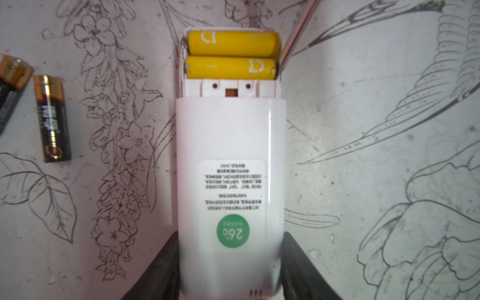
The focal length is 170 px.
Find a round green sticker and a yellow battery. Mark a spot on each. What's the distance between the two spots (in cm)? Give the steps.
Round green sticker: pixel (232, 228), depth ~ 7.9 cm
Yellow battery: pixel (244, 44), depth ~ 7.9 cm
Gap in the image plane ~ 8.1 cm
Depth gap = 7.9 - 7.9 = 0.0 cm
Distance = sqrt(gap in the image plane**2 + depth gap**2) = sqrt(8.1**2 + 0.0**2) = 8.1 cm
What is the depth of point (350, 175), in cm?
9.7
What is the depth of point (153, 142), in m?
0.10
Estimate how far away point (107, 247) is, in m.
0.10
